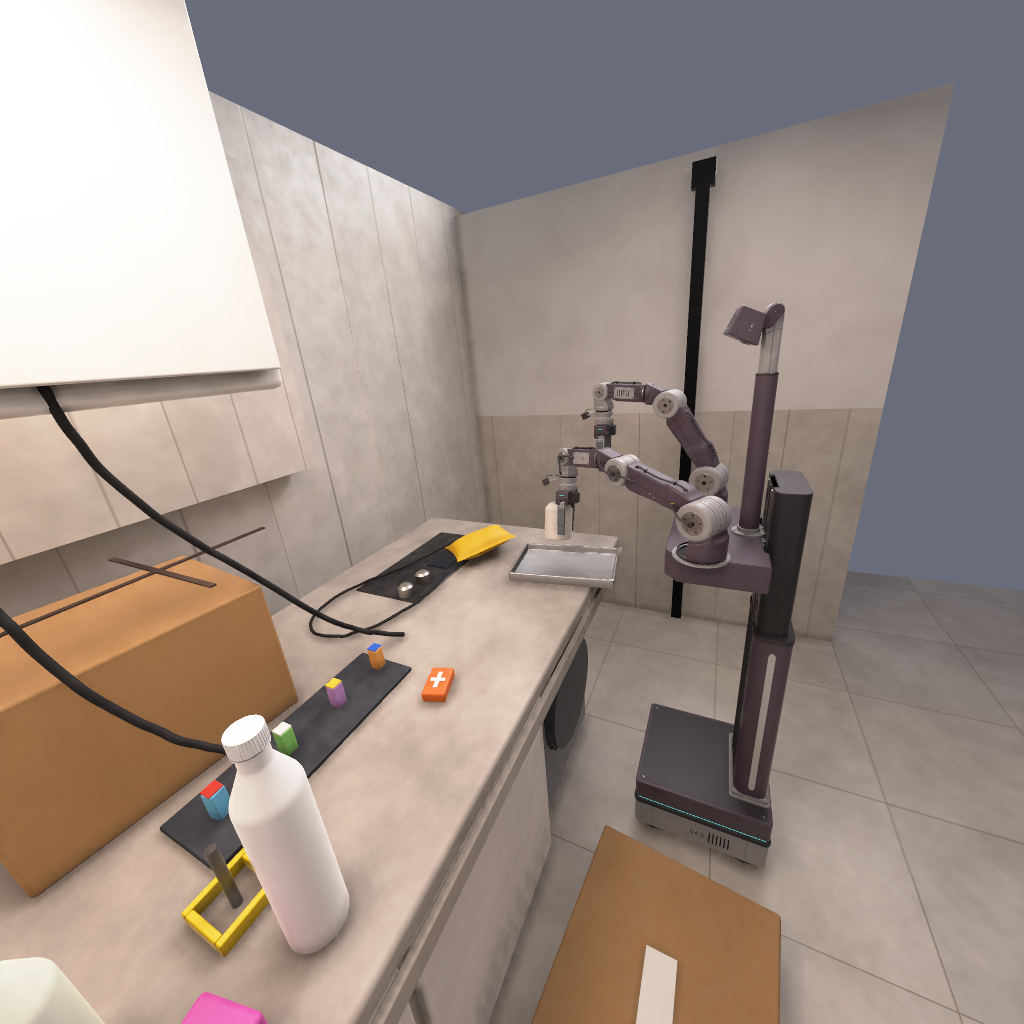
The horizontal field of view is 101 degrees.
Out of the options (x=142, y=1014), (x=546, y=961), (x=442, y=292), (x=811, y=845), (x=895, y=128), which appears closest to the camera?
(x=142, y=1014)

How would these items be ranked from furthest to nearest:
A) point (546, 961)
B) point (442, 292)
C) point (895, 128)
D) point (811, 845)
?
point (442, 292)
point (895, 128)
point (811, 845)
point (546, 961)

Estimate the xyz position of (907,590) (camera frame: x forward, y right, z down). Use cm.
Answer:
(286.2, 271.4, 53.9)

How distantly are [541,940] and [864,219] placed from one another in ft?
9.880

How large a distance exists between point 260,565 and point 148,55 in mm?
1394

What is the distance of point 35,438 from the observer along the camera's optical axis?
97.6 centimetres

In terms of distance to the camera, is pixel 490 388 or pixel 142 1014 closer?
pixel 142 1014

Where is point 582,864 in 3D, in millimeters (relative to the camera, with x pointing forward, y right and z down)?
(1497, 253, 1265)

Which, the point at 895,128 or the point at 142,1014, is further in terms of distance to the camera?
the point at 895,128

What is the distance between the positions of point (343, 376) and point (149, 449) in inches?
34.84

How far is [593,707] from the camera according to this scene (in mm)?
2150

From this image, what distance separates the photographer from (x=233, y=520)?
151.2 cm

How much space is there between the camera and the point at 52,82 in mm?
567

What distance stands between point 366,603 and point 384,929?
0.968 meters

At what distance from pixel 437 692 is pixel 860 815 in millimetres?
1744

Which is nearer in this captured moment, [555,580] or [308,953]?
[308,953]

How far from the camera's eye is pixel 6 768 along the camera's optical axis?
0.644 m

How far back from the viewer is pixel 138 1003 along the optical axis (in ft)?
1.845

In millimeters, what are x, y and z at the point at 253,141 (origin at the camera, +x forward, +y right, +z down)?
(1470, -911, -1306)

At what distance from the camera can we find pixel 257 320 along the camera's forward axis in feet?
2.750

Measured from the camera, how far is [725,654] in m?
2.430

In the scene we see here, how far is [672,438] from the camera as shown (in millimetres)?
2442

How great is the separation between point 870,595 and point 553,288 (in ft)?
9.584
